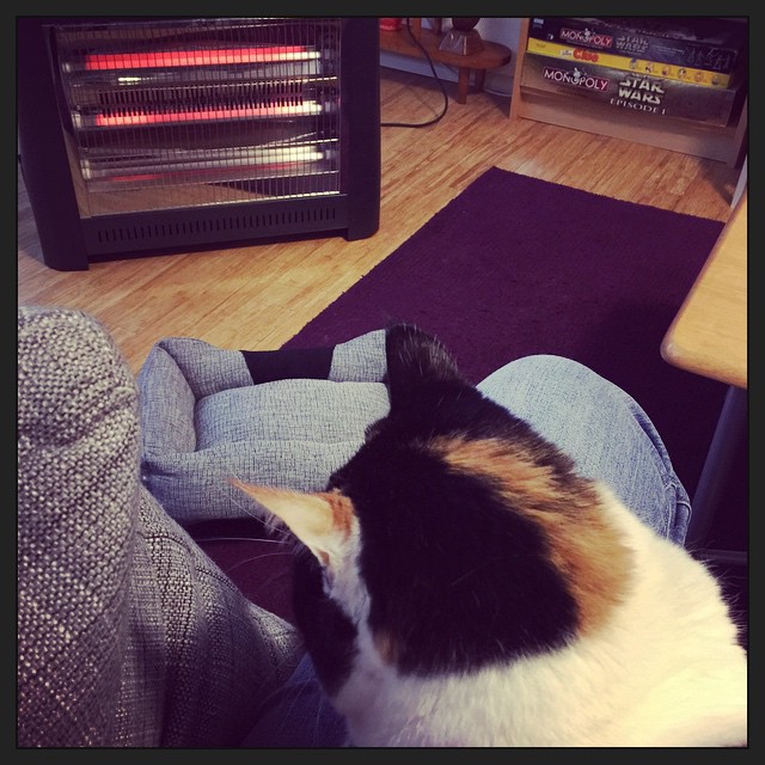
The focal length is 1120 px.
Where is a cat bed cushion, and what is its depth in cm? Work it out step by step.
Position in the image: (252, 418)
Endpoints: (142, 450), (381, 383)
Size in pixels = √((381 - 142)² + (450 - 383)²) = 248 px
Real size ≈ 31.8 cm
Distance from the camera = focal length · real size / size in pixels = 1120 · 31.8 / 248 = 143.6 cm
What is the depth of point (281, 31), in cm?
173.4
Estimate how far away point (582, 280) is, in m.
1.90
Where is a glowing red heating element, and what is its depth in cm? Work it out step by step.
Position in the image: (200, 57)
Endpoints: (85, 62), (317, 53)
Size in pixels = √((317 - 85)² + (62 - 53)²) = 232 px
Real size ≈ 35.8 cm
Distance from the camera = focal length · real size / size in pixels = 1120 · 35.8 / 232 = 172.8 cm
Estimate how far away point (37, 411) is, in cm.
88.1
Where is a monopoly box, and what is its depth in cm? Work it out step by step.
Position in the image: (629, 89)
Endpoints: (524, 69), (736, 105)
Size in pixels = √((736 - 524)² + (105 - 69)²) = 215 px
Real size ≈ 42.6 cm
Distance from the camera = focal length · real size / size in pixels = 1120 · 42.6 / 215 = 221.9 cm
